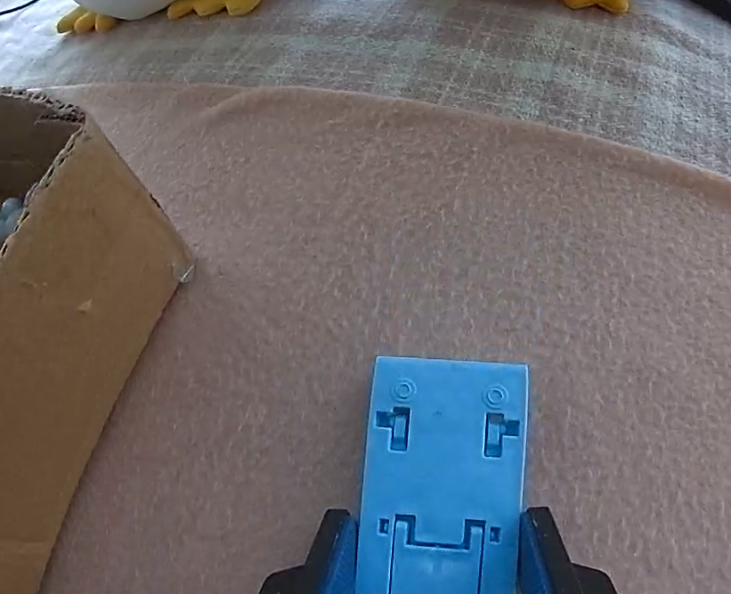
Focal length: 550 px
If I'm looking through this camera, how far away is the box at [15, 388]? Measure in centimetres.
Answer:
11.0 cm.
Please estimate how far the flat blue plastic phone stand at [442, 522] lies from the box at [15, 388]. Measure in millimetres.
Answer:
roughly 103 mm
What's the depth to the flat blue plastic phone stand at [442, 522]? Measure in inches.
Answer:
I'd estimate 4.2 in.
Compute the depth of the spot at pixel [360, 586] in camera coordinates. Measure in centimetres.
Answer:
Depth: 10.6 cm.
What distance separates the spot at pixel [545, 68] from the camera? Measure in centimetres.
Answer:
Its depth is about 18.9 cm.
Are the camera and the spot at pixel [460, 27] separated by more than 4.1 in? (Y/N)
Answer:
Y
